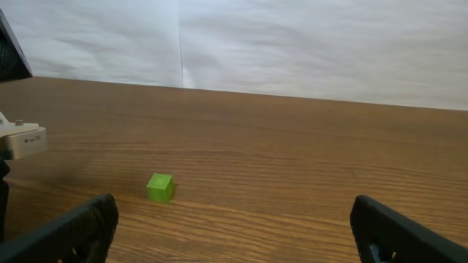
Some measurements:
1. Tell me the gap between the fingertips and the green cube.
A: 12.6 cm
B: 23.0 cm
B: 23.0 cm
